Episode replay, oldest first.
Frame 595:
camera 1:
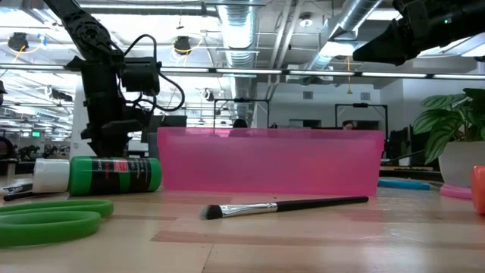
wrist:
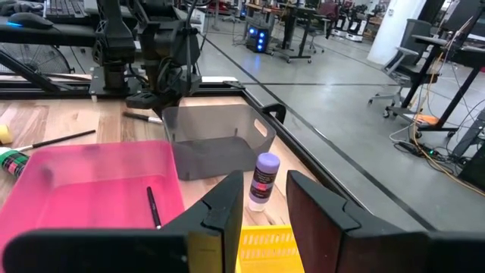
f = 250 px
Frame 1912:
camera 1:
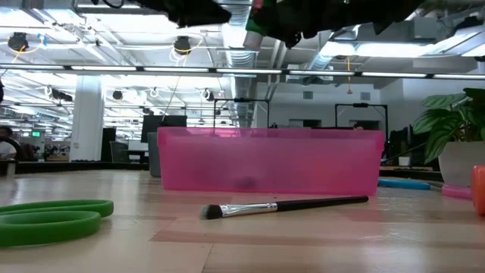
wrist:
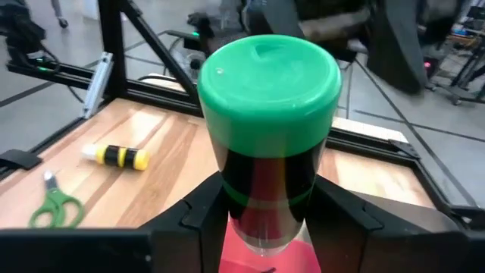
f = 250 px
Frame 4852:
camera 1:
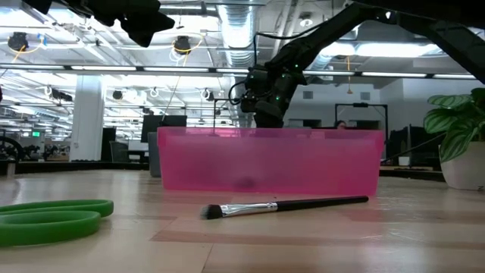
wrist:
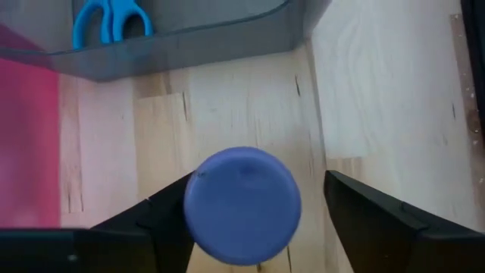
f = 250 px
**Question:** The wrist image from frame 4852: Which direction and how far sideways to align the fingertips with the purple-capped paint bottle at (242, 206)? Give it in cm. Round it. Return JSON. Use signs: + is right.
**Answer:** {"right_cm": -1}

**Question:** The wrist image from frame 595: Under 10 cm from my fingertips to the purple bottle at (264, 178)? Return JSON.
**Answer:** {"value": false}

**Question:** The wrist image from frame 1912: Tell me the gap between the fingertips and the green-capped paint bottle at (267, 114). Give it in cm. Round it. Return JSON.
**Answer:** {"value_cm": 6}

